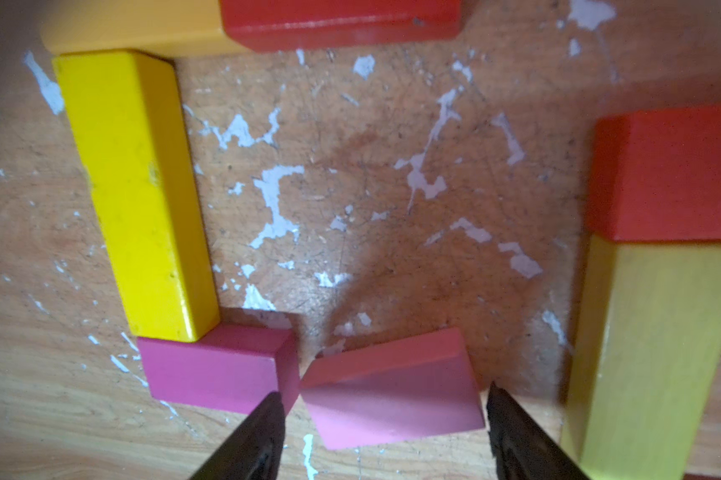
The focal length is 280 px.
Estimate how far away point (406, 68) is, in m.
0.082
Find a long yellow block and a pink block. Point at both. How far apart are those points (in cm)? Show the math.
Long yellow block: at (119, 88), depth ≈ 8.5 cm
Pink block: at (393, 392), depth ≈ 9.5 cm
Gap in the image plane ≈ 12.2 cm
Depth gap = 9.5 - 8.5 = 1.0 cm
Total distance = √(gap in the image plane² + depth gap²) = √(12.2² + 1.0²) = 12.2 cm
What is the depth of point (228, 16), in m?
0.073
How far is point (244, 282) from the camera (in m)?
0.112
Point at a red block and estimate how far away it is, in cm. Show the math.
Pixel: (693, 177)
Edges: (689, 108), (692, 239)
Span in the image = √((692 - 689)² + (239 - 108)²) = 131 px
Physical span ≈ 2.8 cm
Distance from the camera = focal length · physical span / span in the image = 280 · 2.8 / 131 = 6.0 cm
